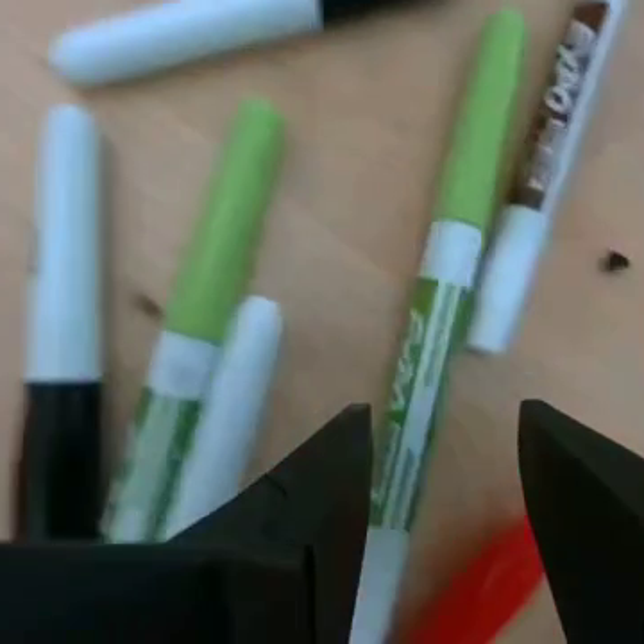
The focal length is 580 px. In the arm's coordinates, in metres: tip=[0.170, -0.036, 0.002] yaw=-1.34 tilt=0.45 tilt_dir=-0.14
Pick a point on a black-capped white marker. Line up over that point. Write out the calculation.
Black-capped white marker: at (61, 455)
Going straight down, the gripper lands at: (425, 417)
Error right in the picture ≈ -0.070 m
Error up in the picture ≈ -0.006 m
Picture right, in the arm's axes = (cos(yaw), sin(yaw)) = (cos(-1.34), sin(-1.34)) = (0.229, -0.973)
Picture up, in the arm's axes = (-sin(yaw), cos(yaw)) = (0.973, 0.229)
Move = error right * picture right + error up * picture up = -0.070 * (0.229, -0.973) + (-0.006) * (0.973, 0.229) = (-0.022, 0.067) m
Target = tip + move = (0.170, -0.036) + (-0.022, 0.067) = (0.148, 0.031) m
Distance to move = sqrt((-0.022)^2 + 0.067^2) = 0.071 m
Already lined up (within 0.02 m)? 0.071 >= 0.02, so no
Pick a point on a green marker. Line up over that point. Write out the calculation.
Green marker: at (215, 265)
Going straight down, the gripper lands at: (425, 417)
Error right in the picture ≈ -0.043 m
Error up in the picture ≈ 0.032 m
Picture right, in the arm's axes = (cos(yaw), sin(yaw)) = (cos(-1.34), sin(-1.34)) = (0.229, -0.973)
Picture up, in the arm's axes = (-sin(yaw), cos(yaw)) = (0.973, 0.229)
Move = error right * picture right + error up * picture up = -0.043 * (0.229, -0.973) + 0.032 * (0.973, 0.229) = (0.021, 0.049) m
Target = tip + move = (0.170, -0.036) + (0.021, 0.049) = (0.191, 0.013) m
Distance to move = sqrt(0.021^2 + 0.049^2) = 0.053 m
Already lined up (within 0.02 m)? 0.053 >= 0.02, so no
